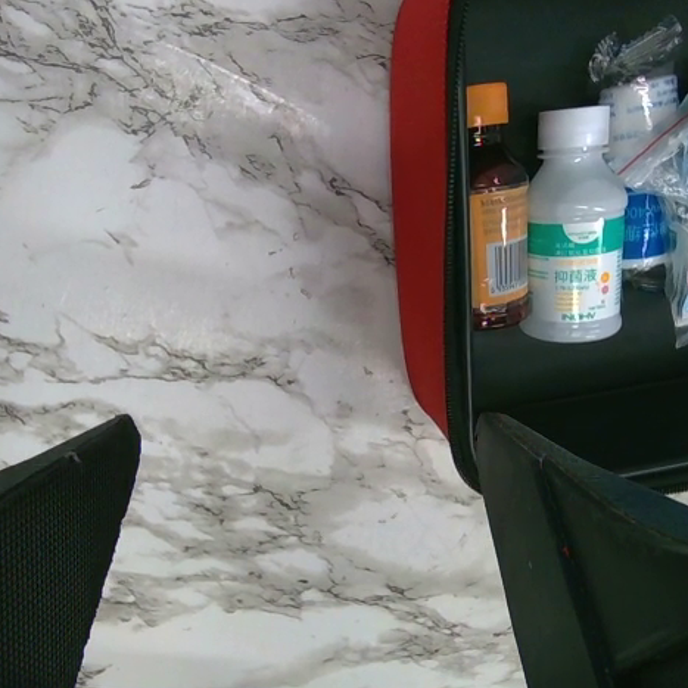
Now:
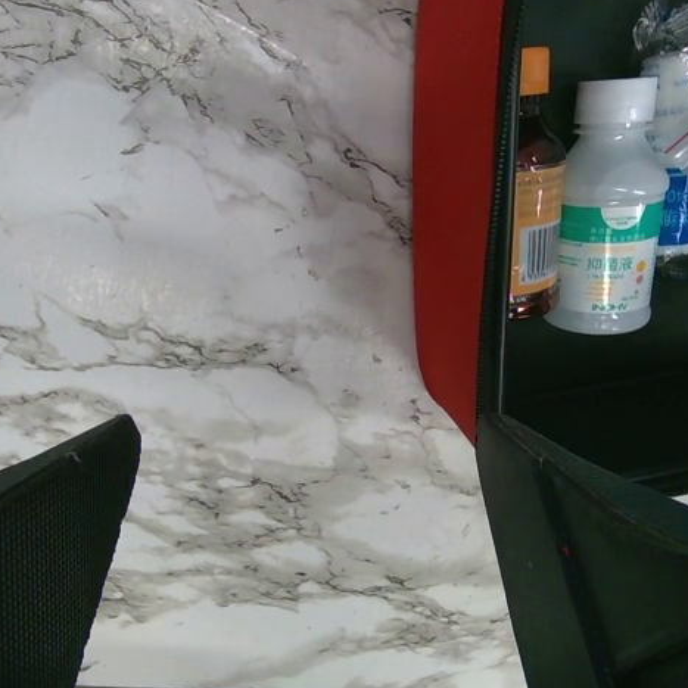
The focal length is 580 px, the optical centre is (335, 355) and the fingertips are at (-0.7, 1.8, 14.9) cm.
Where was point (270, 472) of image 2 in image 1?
[271, 480]
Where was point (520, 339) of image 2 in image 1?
[498, 348]
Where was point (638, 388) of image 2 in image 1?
[622, 397]
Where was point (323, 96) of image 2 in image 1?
[309, 133]
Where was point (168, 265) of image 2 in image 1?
[173, 286]
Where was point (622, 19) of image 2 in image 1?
[580, 56]
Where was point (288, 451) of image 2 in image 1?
[287, 460]
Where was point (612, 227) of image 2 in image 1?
[574, 241]
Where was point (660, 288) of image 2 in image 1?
[630, 299]
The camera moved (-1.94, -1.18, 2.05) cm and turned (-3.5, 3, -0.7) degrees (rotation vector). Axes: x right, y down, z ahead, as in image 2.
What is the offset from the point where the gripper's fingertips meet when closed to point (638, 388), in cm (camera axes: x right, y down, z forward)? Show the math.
Match in image 1: (622, 397)
Lens distortion: small
Corrected for the turn = (622, 397) rotated by (3.5, -3, 0.7) degrees = (584, 364)
Disparity in x = 584 − 638 = -54 px
Pixels from centre = 584 − 335 = 249 px
Depth = (focal length × move right − pixels from centre × move ahead) / disparity = (580 × (-1.94) − 249 × 2.05) / (-54) = (-1125.2 − 510.45) / (-54) = -1635.65 / (-54) = 30.3 cm
Right of the camera ≈ 16.0 cm
Down from the camera ≈ 1.7 cm
Offset = (right, down, depth) − fingertips = (16.0, 1.7, 30.3) − (-0.7, 1.8, 14.9) = (16.7, -0.1, 15.4) cm
Between the fingers? no
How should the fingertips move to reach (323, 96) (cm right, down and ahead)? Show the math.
Match in image 1: (309, 133)
Lens distortion: small
Corrected for the turn = (309, 133) rotated by (3.5, -3, 0.7) degrees = (280, 90)
Disparity in x = 280 − 323 = -43 px
Pixels from centre = 280 − 335 = -55 px
Depth = (focal length × move right − pixels from centre × move ahead) / disparity = (580 × (-1.94) − (-55) × 2.05) / (-43) = (-1125.2 − (-112.75)) / (-43) = -1012.45 / (-43) = 23.5 cm
Right of the camera = (x − centre x) × depth / focal length = (323 − 335) × 23.5 / 580 = -0.5 cm
Down from the camera = (y − centre y) × depth / focal length = (96 − 355) × 23.5 / 580 = -10.5 cm
Offset = (right, down, depth) − fingertips = (-0.5, -10.5, 23.5) − (-0.7, 1.8, 14.9) = (0.2, -12.3, 8.6) cm
Between the fingers? no
